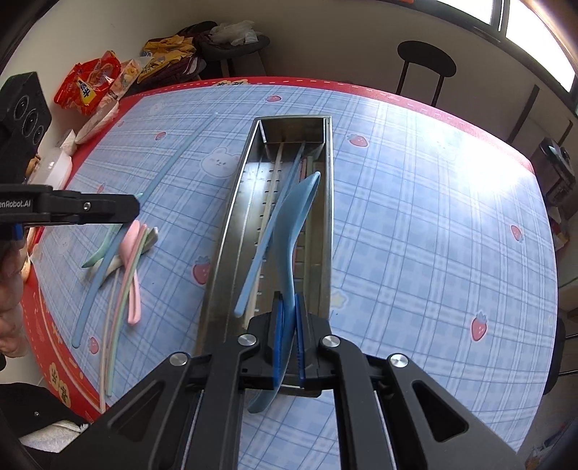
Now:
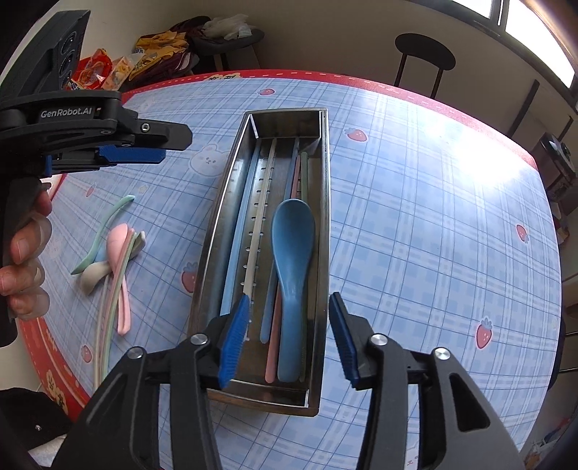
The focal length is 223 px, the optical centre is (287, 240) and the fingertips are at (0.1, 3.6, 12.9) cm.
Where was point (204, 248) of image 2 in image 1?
[216, 244]
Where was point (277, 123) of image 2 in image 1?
[284, 129]
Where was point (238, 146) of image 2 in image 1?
[249, 150]
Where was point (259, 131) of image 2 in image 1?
[267, 136]
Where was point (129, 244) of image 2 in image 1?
[141, 239]
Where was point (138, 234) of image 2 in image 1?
[151, 230]
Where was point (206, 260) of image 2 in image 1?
[218, 255]
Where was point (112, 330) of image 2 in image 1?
[121, 321]
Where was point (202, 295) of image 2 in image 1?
[214, 287]
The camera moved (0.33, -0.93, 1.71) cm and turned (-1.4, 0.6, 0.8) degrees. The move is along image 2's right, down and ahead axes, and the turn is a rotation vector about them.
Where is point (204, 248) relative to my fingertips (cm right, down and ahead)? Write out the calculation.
In image 1: (216, 244)
Lens distortion: too large to triangulate
Estimated depth ~ 16.8 cm
Right of the camera ~ -6.6 cm
Down from the camera ~ 0.6 cm
From the fingertips = (right, down, depth) - fingertips = (-6.6, 0.6, 16.8) - (0.1, 3.6, 12.9) = (-6.7, -3.0, 3.9) cm
Would the fingertips close on that exact spot? no
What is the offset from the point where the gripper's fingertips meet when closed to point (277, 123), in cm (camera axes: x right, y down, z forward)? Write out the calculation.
In image 1: (284, 129)
Lens distortion: too large to triangulate
Estimated depth ~ 24.3 cm
Right of the camera ~ -1.3 cm
Down from the camera ~ -14.2 cm
From the fingertips = (right, down, depth) - fingertips = (-1.3, -14.2, 24.3) - (0.1, 3.6, 12.9) = (-1.4, -17.8, 11.4) cm
Would the fingertips close on that exact spot? no
